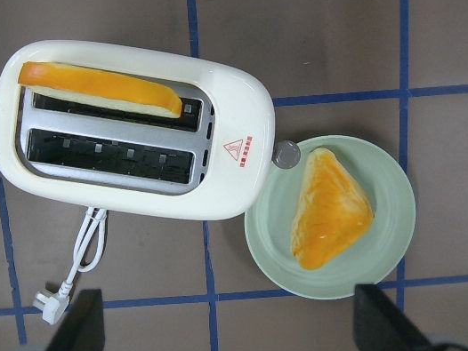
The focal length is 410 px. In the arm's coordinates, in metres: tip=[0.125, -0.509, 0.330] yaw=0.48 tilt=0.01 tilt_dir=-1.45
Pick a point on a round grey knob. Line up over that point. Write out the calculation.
Round grey knob: at (286, 155)
Spot straight below the gripper: (212, 198)
Offset right in the image ~ 0.064 m
Offset up in the image ~ 0.030 m
Image right, in the arm's axes = (cos(yaw), sin(yaw)) = (cos(0.48), sin(0.48)) = (0.887, 0.462)
Image up, in the arm's axes = (-sin(yaw), cos(yaw)) = (-0.462, 0.887)
Move = offset right * image right + offset up * image up = 0.064 * (0.887, 0.462) + 0.030 * (-0.462, 0.887) = (0.043, 0.056) m
New position = tip + move = (0.125, -0.509) + (0.043, 0.056) = (0.168, -0.453) m
Distance to move = sqrt(0.043**2 + 0.056**2) = 0.071 m
Lined up to begin with (within 0.02 m)? 0.071 >= 0.02, so no
